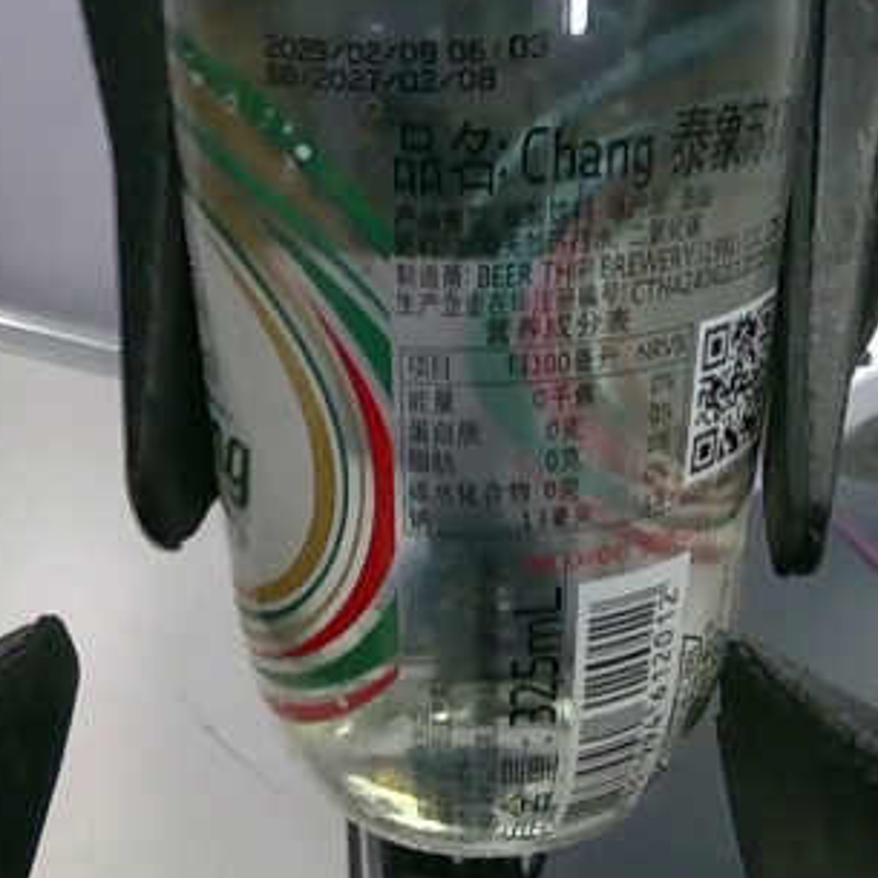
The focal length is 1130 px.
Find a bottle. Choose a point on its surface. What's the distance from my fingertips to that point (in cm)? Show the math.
Where the fingertips would meet: at (391, 660), depth ≈ 14.9 cm
Bottle: at (487, 64), depth ≈ 8.9 cm
Forward = object depth - fingertip depth = 8.9 - 14.9 = -6.0 cm
Right of the fingertips ≈ 1.0 cm
Down from the fingertips ≈ -5.4 cm
Distance = √(forward² + right² + down²) = √((-6.0)² + 1.0² + (-5.4)²) = 8.1 cm
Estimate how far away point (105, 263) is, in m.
0.711
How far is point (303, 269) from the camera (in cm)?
10.1
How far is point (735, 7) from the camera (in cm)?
9.1
